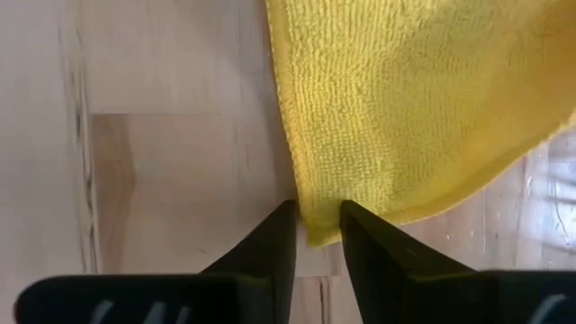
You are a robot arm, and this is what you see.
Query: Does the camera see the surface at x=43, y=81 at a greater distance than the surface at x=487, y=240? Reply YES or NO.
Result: NO
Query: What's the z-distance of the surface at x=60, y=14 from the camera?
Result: approximately 9.2 centimetres
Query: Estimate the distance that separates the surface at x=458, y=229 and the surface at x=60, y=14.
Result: approximately 16.0 centimetres
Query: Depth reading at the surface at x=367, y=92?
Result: approximately 10.3 centimetres
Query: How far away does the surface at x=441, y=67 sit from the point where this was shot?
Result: approximately 10.5 centimetres
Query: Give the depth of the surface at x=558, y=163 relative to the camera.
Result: approximately 11.8 centimetres
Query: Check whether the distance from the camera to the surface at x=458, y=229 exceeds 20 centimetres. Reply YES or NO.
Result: NO
